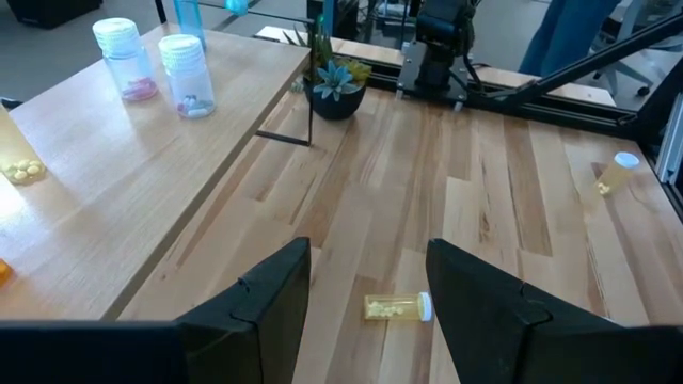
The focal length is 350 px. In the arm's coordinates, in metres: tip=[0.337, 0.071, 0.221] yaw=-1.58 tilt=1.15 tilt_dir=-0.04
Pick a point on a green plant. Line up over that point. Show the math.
Green plant: at (335, 85)
Going straight down, the gripper lands: below the picture
Offset right in the picture ~ -0.012 m
Offset up in the picture ~ 0.408 m
Picture right, in the arm's axes = (cos(yaw), sin(yaw)) = (cos(-1.58), sin(-1.58)) = (-0.009, -1.000)
Picture up, in the arm's axes = (-sin(yaw), cos(yaw)) = (1.000, -0.009)
Move = offset right * picture right + offset up * picture up = -0.012 * (-0.009, -1.000) + 0.408 * (1.000, -0.009) = (0.408, 0.008) m
New position = tip + move = (0.337, 0.071) + (0.408, 0.008) = (0.745, 0.079) m
Distance to move = sqrt(0.408**2 + 0.008**2) = 0.408 m
Lined up before the move (within 0.02 m)? 0.408 >= 0.02, so no
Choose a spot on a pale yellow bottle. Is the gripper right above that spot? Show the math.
Pale yellow bottle: at (387, 307)
Going straight down, the gripper lands: below the picture
Offset right in the picture ~ 0.049 m
Offset up in the picture ~ 0.105 m
Picture right, in the arm's axes = (cos(yaw), sin(yaw)) = (cos(-1.58), sin(-1.58)) = (-0.009, -1.000)
Picture up, in the arm's axes = (-sin(yaw), cos(yaw)) = (1.000, -0.009)
Move = offset right * picture right + offset up * picture up = 0.049 * (-0.009, -1.000) + 0.105 * (1.000, -0.009) = (0.105, -0.050) m
New position = tip + move = (0.337, 0.071) + (0.105, -0.050) = (0.442, 0.021) m
Distance to move = sqrt(0.105**2 + (-0.050)**2) = 0.116 m
Lined up (within 0.02 m)? 0.116 >= 0.02, so no
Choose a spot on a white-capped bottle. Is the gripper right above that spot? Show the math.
White-capped bottle: at (181, 48)
Going straight down, the gripper lands: below the picture
Offset right in the picture ~ -0.139 m
Offset up in the picture ~ 0.217 m
Picture right, in the arm's axes = (cos(yaw), sin(yaw)) = (cos(-1.58), sin(-1.58)) = (-0.009, -1.000)
Picture up, in the arm's axes = (-sin(yaw), cos(yaw)) = (1.000, -0.009)
Move = offset right * picture right + offset up * picture up = -0.139 * (-0.009, -1.000) + 0.217 * (1.000, -0.009) = (0.218, 0.137) m
New position = tip + move = (0.337, 0.071) + (0.218, 0.137) = (0.555, 0.208) m
Distance to move = sqrt(0.218**2 + 0.137**2) = 0.257 m
Lined up (within 0.02 m)? 0.257 >= 0.02, so no
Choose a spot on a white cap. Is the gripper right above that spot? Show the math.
White cap: at (117, 35)
Going straight down, the gripper lands: below the picture
Offset right in the picture ~ -0.196 m
Offset up in the picture ~ 0.230 m
Picture right, in the arm's axes = (cos(yaw), sin(yaw)) = (cos(-1.58), sin(-1.58)) = (-0.009, -1.000)
Picture up, in the arm's axes = (-sin(yaw), cos(yaw)) = (1.000, -0.009)
Move = offset right * picture right + offset up * picture up = -0.196 * (-0.009, -1.000) + 0.230 * (1.000, -0.009) = (0.232, 0.194) m
New position = tip + move = (0.337, 0.071) + (0.232, 0.194) = (0.569, 0.265) m
Distance to move = sqrt(0.232**2 + 0.194**2) = 0.302 m
Lined up (within 0.02 m)? 0.302 >= 0.02, so no
